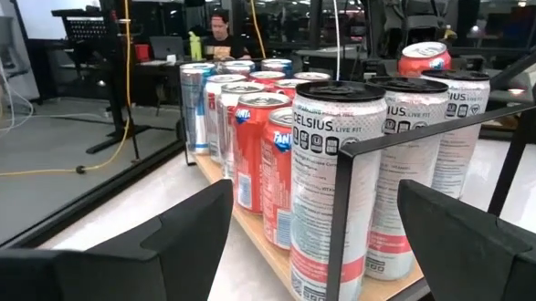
(1) remaining fingertip advance to the red Coca-Cola can @ (257,104), in inches?
Solution: 7.1 inches.
(2) In the gripper's own frame, what is the left/right and up/down move toward the white can @ (469,88), in inches?
Solution: 5.3 inches right and 0.6 inches up.
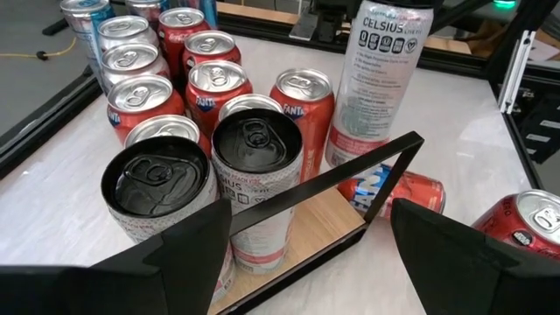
(3) remaining fingertip advance to the white can @ (160,171), in inches?
Solution: 1.6 inches.
(4) In the gripper's own frame, what is the left/right and up/down move toward the red cola can @ (219,80), in inches?
Solution: 2.7 inches left and 1.4 inches up.
